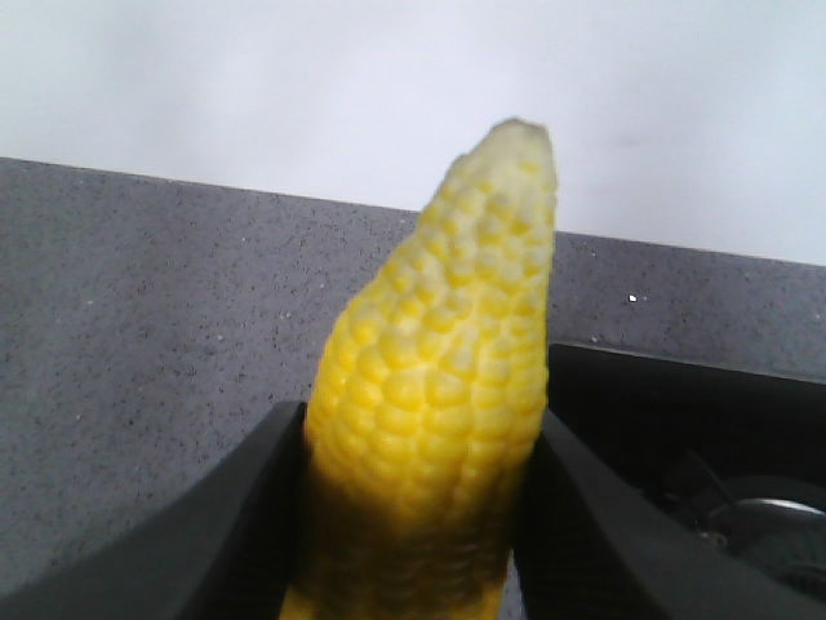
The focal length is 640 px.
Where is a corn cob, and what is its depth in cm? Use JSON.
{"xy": [426, 407], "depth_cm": 9.2}
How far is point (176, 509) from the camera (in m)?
0.08
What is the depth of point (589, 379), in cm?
45.5
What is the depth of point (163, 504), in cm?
41.2
